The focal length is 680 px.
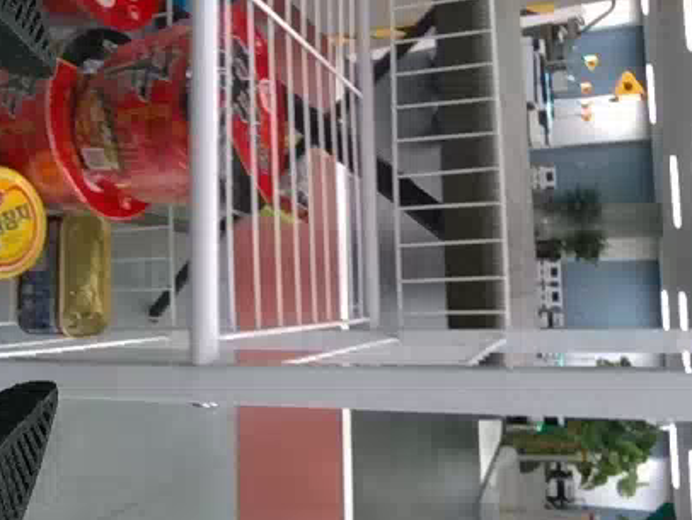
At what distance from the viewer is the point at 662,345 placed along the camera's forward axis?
454mm

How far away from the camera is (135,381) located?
0.289 metres

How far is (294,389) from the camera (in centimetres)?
30.5

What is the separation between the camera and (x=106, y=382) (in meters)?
0.288
